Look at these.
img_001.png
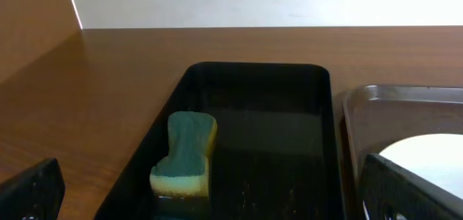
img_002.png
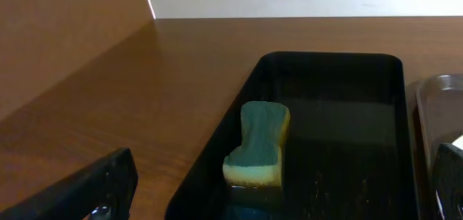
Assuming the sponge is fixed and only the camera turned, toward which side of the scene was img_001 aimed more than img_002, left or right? right
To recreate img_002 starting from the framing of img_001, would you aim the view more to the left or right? left
